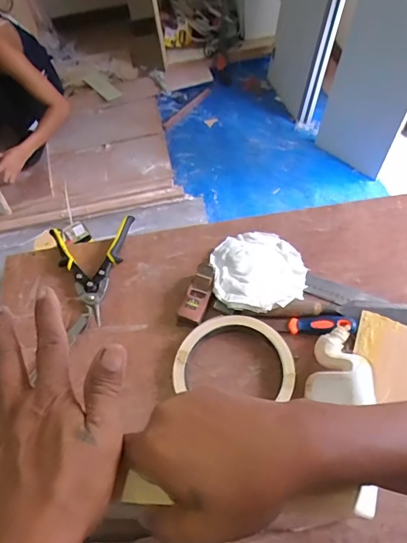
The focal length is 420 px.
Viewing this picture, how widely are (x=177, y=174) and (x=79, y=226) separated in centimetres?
63.3

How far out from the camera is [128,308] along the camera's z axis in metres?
0.758

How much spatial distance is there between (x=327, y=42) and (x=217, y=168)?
39.04 inches

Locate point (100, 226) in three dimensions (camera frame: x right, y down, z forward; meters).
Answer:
(-0.472, -0.206, 1.929)

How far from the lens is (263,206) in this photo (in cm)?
187.0

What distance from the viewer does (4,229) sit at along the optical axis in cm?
187.6

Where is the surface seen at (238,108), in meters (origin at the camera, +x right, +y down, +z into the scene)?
(0.187, -0.887, 2.290)

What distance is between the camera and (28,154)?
1841mm

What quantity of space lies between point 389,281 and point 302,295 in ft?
0.497

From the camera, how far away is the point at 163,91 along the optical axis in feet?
7.598

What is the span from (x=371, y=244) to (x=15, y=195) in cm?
165.5

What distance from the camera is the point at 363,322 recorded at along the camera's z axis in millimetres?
689

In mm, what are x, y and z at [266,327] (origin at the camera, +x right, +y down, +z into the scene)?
(102, 92, 685)

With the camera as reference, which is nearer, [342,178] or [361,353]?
[361,353]

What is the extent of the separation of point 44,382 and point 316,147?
6.585 ft

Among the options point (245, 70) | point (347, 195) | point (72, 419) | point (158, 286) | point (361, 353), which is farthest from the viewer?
point (245, 70)

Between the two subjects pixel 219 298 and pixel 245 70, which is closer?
pixel 219 298

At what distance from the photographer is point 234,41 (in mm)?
2412

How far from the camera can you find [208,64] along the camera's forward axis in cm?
239.5

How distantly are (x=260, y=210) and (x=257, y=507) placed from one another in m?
1.696

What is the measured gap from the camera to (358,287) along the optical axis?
0.730 meters

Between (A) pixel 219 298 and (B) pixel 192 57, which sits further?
(B) pixel 192 57

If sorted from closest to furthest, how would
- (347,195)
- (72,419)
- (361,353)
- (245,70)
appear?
(72,419)
(361,353)
(347,195)
(245,70)
